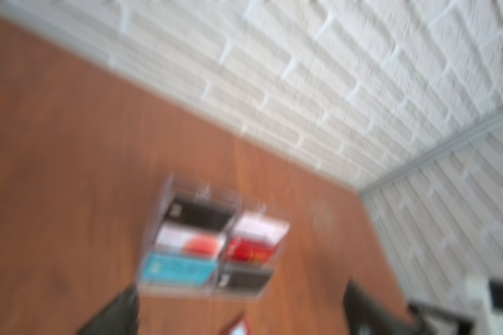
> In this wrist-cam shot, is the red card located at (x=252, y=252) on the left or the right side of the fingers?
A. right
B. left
A
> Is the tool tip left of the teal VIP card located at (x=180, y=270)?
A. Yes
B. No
B
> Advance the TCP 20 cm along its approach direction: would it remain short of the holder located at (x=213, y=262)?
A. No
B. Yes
A
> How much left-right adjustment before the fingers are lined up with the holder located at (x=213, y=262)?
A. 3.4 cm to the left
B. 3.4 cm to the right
A
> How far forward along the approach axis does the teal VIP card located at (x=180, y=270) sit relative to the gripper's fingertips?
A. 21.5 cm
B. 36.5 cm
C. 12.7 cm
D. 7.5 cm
C
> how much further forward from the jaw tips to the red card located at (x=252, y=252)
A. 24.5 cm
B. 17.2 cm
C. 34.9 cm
B
